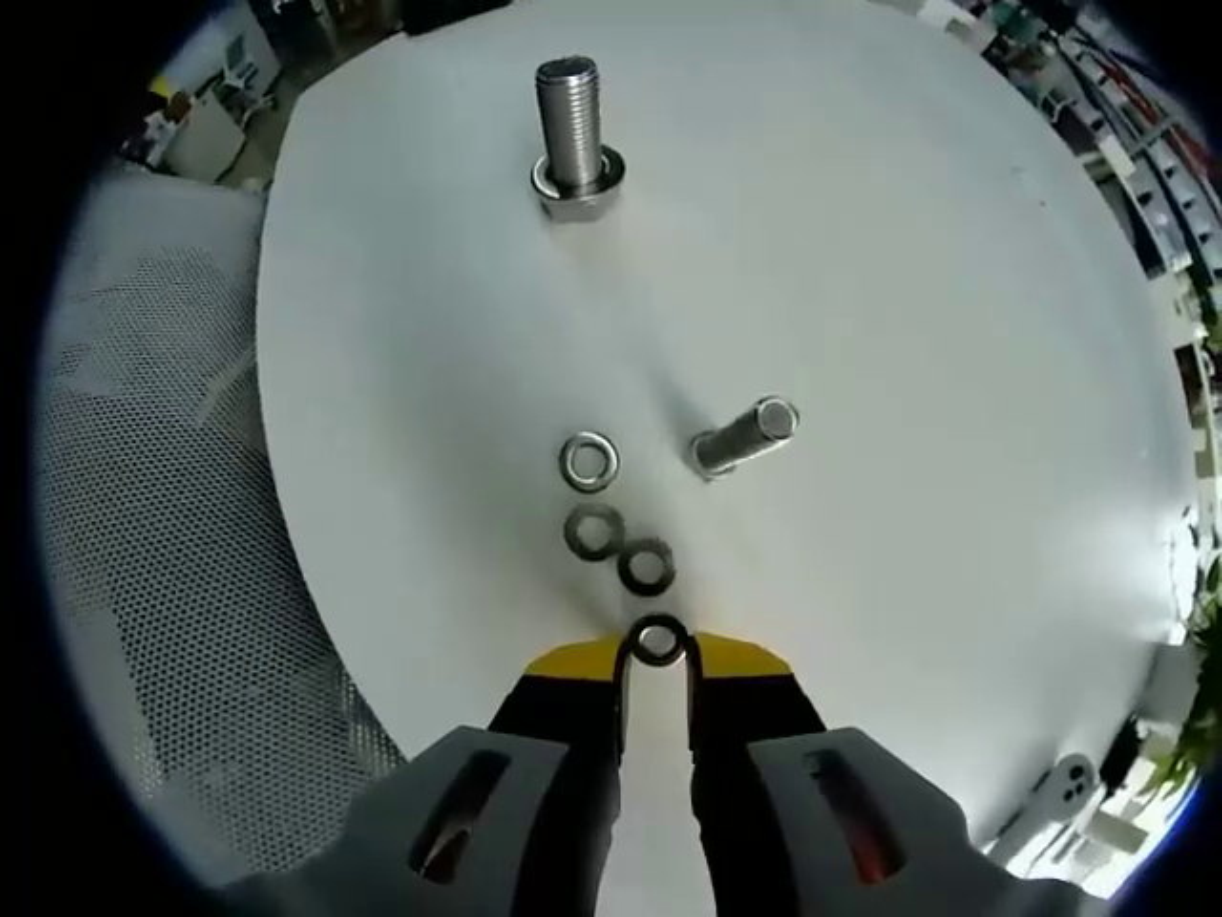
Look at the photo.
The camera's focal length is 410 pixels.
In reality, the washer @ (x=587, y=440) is 0.8 in wide.
